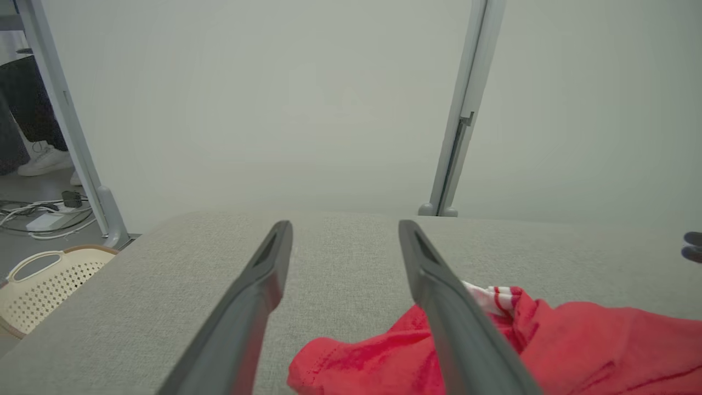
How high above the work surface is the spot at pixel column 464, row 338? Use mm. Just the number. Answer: 148
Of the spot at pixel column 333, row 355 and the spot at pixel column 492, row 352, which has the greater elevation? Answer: spot at pixel column 492, row 352
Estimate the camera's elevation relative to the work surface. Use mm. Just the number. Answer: 198
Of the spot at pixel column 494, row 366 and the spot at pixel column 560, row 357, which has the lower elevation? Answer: spot at pixel column 560, row 357
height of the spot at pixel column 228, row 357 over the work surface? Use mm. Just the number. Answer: 145
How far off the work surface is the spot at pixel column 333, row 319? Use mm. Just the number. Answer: 0
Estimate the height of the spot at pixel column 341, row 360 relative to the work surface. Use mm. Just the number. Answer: 36
